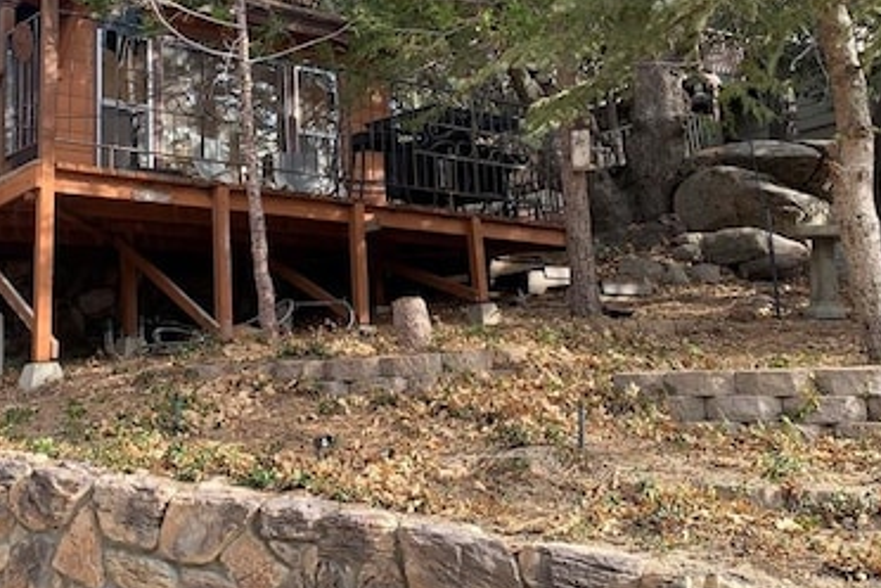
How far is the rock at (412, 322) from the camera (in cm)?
772.7
